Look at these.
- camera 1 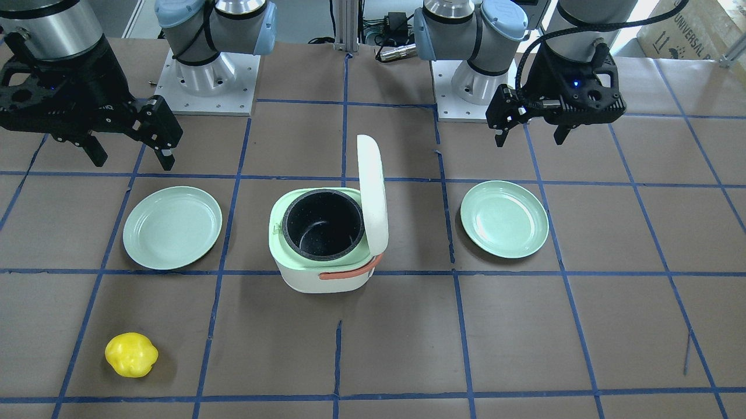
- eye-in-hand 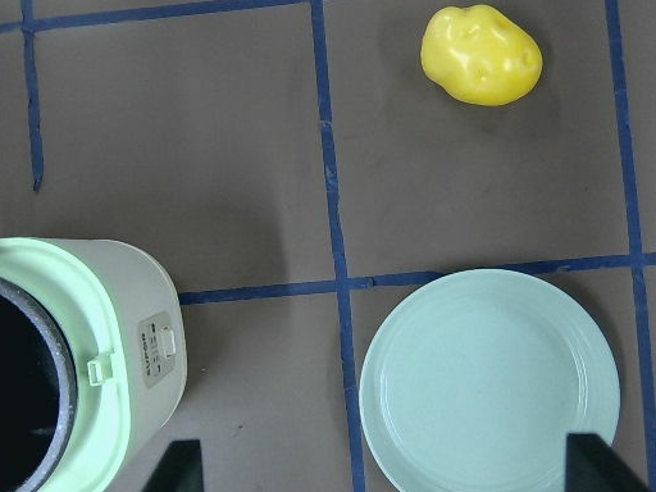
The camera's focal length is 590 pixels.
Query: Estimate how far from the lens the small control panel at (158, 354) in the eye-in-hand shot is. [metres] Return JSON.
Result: {"estimate_m": 0.396}
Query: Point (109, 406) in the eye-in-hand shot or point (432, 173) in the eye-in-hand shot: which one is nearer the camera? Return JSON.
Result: {"estimate": "point (109, 406) in the eye-in-hand shot"}
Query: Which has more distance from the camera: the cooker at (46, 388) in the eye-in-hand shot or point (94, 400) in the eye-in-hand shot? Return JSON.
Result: {"estimate": "cooker at (46, 388) in the eye-in-hand shot"}
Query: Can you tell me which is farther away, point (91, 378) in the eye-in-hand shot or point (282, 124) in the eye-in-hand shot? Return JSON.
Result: {"estimate": "point (282, 124) in the eye-in-hand shot"}
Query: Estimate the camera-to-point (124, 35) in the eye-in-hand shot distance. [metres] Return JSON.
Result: {"estimate_m": 0.491}
